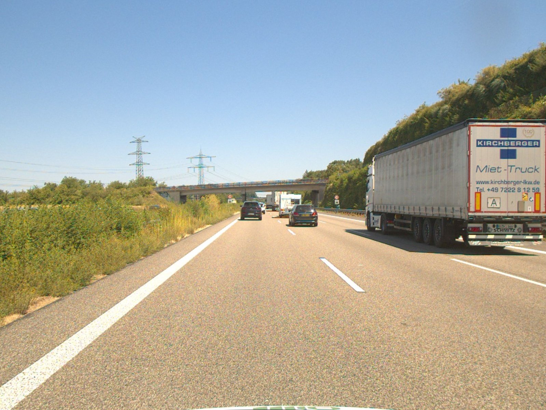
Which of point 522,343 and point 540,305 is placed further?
point 540,305

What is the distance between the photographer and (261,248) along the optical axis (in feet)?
61.6

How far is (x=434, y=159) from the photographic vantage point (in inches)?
811

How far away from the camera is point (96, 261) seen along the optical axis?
1226cm

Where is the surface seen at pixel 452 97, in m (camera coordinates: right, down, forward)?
(21.59, -12.27, 66.33)

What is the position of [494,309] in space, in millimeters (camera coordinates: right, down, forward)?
(3266, 1464, 8152)

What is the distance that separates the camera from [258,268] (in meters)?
13.0

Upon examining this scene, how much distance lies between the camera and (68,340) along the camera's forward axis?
19.8 feet

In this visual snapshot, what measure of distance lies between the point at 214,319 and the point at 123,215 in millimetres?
10979

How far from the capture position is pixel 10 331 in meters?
6.45

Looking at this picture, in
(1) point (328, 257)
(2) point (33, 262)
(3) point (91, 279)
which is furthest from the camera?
(1) point (328, 257)

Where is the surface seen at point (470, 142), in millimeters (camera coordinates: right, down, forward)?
(6103, -1830, 17111)

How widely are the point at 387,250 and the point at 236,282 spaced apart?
878 cm

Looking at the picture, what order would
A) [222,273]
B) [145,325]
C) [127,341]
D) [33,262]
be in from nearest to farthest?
[127,341] < [145,325] < [33,262] < [222,273]

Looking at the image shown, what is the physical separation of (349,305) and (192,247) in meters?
11.0

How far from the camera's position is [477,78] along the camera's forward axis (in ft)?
190

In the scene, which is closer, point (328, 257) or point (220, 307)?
point (220, 307)

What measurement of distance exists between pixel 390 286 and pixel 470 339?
12.9ft

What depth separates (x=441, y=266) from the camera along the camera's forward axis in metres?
13.7

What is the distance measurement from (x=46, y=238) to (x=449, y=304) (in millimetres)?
7137

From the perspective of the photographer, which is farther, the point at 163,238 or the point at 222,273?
the point at 163,238

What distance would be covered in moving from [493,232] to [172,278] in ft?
35.0

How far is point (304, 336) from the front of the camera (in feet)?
20.9
